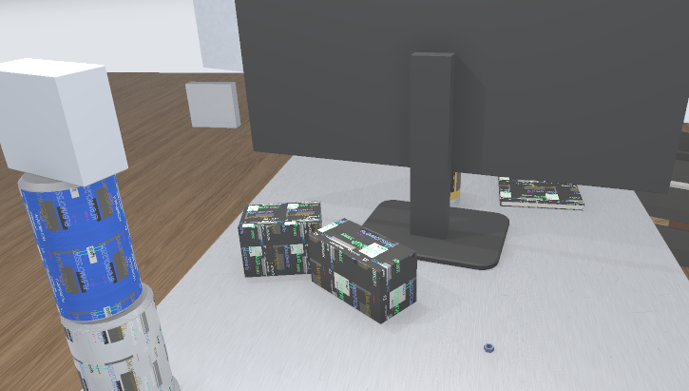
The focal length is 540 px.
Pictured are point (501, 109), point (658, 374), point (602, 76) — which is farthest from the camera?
point (501, 109)

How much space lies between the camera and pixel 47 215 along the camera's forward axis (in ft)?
1.299

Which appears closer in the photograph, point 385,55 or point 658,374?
point 658,374

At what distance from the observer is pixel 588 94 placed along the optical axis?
0.673m

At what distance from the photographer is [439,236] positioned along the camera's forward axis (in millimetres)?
807

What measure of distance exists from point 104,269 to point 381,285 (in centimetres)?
31.0

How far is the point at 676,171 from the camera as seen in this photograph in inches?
69.53

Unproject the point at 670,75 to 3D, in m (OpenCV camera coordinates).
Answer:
(0.386, -0.142, 0.630)

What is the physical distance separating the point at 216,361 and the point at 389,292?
0.690 ft

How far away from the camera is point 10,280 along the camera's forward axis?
208.3 cm

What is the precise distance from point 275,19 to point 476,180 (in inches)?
18.96

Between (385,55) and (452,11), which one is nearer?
(452,11)

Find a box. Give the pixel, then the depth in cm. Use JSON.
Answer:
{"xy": [277, 238], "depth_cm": 73.2}

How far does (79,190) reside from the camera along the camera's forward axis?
0.395 meters

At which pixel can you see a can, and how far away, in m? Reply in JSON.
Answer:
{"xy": [83, 245], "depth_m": 0.409}

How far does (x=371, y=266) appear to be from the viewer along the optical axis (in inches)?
24.68

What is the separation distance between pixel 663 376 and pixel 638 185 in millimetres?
253

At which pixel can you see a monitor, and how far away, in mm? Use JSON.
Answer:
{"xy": [472, 79], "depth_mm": 721}

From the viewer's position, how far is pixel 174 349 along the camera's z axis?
626 mm

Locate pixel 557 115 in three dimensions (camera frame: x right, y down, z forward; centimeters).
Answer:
(27.8, -10.4, 69.7)
